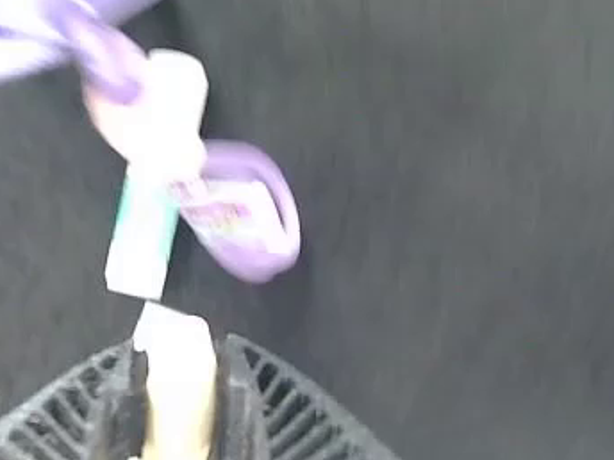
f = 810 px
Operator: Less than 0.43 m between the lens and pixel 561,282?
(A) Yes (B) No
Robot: (A)
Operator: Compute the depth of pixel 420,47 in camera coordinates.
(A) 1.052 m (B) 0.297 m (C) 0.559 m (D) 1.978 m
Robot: (B)
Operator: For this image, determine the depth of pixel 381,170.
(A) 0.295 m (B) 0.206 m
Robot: (A)
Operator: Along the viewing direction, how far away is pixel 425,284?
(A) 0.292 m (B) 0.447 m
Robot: (A)
